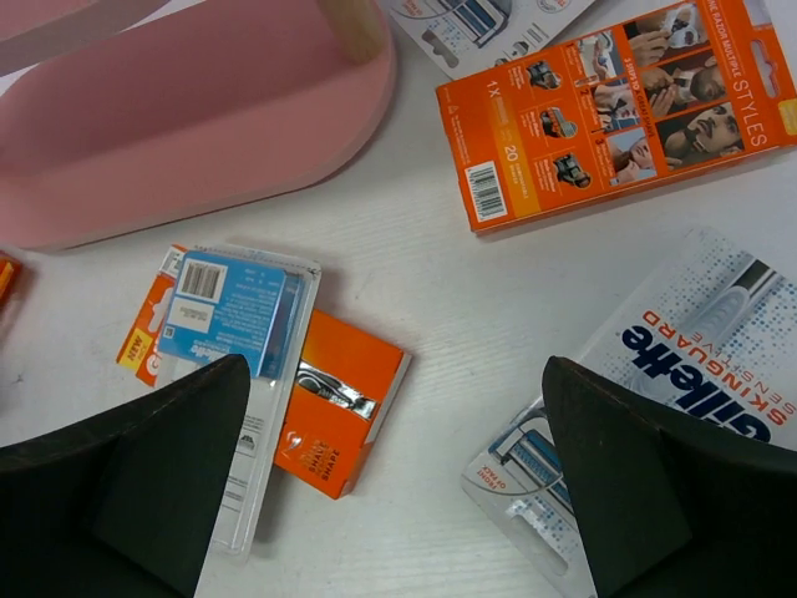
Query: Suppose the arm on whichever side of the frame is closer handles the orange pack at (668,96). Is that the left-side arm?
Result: No
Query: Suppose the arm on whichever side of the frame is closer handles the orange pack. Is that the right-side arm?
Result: Yes
